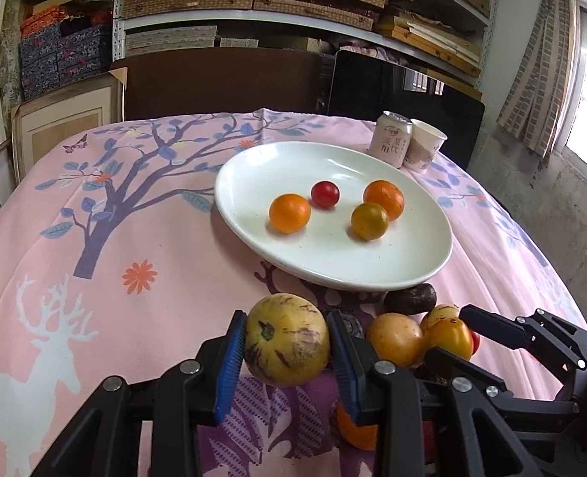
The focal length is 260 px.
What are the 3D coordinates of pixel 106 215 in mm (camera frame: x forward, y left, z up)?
(235, 205, 29)

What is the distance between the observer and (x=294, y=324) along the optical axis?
9.9 centimetres

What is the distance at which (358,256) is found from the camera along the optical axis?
0.24m

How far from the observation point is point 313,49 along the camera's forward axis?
0.96 m

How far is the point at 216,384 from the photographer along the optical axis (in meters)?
0.07

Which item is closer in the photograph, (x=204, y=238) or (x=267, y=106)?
(x=204, y=238)

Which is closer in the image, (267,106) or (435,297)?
(435,297)

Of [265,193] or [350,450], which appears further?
[265,193]

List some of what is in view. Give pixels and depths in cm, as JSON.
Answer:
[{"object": "speckled melon", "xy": [287, 340], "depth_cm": 9.5}]

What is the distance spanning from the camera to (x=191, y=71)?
2.787ft

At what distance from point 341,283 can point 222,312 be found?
8.7 centimetres

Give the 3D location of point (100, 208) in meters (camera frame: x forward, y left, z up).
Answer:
(0.241, 0.220, 0.038)

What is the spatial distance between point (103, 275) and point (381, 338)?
8.94 inches

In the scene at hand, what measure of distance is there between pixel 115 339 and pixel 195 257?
96 millimetres

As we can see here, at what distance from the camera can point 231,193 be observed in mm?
249

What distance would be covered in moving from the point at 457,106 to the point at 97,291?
5.166 ft

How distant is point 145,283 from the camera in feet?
0.61

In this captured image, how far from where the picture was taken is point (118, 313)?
160 mm
